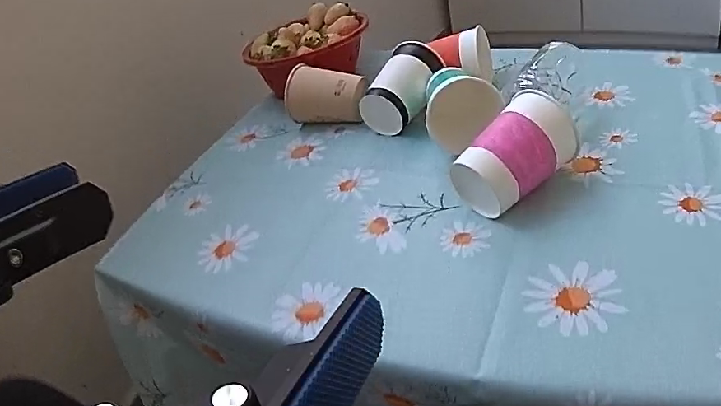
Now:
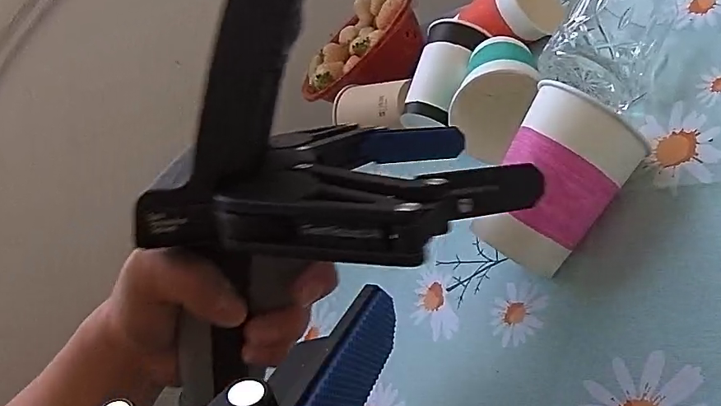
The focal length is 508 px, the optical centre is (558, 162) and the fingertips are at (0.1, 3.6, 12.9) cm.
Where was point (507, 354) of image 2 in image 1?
[457, 262]
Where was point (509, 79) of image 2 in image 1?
[482, 88]
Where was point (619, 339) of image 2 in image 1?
[553, 255]
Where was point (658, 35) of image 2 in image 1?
[574, 104]
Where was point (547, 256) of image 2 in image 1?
[502, 199]
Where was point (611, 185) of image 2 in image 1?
[554, 165]
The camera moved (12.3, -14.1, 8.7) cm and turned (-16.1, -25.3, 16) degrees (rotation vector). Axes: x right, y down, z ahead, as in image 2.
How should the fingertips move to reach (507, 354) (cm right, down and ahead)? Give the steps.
Match in image 1: (457, 262)
Lens distortion: small
Corrected for the turn = (457, 262) rotated by (16.1, 25.3, -16) degrees = (695, 110)
Disparity in y = 110 − 354 = -244 px
Pixels from centre = 110 − 162 = -52 px
Depth = (focal length × move down − pixels from centre × move ahead) / disparity = (508 × (-14.1) − (-52) × 8.7) / (-244) = (-7162.8 − (-452.4)) / (-244) = -6710.4 / (-244) = 27.5 cm
Right of the camera ≈ -2.9 cm
Down from the camera ≈ 11.0 cm
Offset = (right, down, depth) − fingertips = (-2.9, 11.0, 27.5) − (0.1, 3.6, 12.9) = (-3.0, 7.4, 14.6) cm
Between the fingers? no
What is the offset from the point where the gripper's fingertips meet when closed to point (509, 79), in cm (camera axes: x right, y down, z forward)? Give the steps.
Match in image 1: (482, 88)
Lens distortion: small
Corrected for the turn = (482, 88) rotated by (16.1, 25.3, -16) degrees = (671, -79)
Disparity in x = 671 − 509 = 162 px
Pixels from centre = 671 − 558 = 113 px
Depth = (focal length × move right − pixels from centre × move ahead) / disparity = (508 × 12.3 − 113 × 8.7) / 162 = (6248.4 − 983.1) / 162 = 5265.3 / 162 = 32.5 cm
Right of the camera = (x − centre x) × depth / focal length = (509 − 558) × 32.5 / 508 = -3.1 cm
Down from the camera = (y − centre y) × depth / focal length = (79 − 162) × 32.5 / 508 = -5.3 cm
Offset = (right, down, depth) − fingertips = (-3.1, -5.3, 32.5) − (0.1, 3.6, 12.9) = (-3.2, -8.9, 19.6) cm
Between the fingers? no
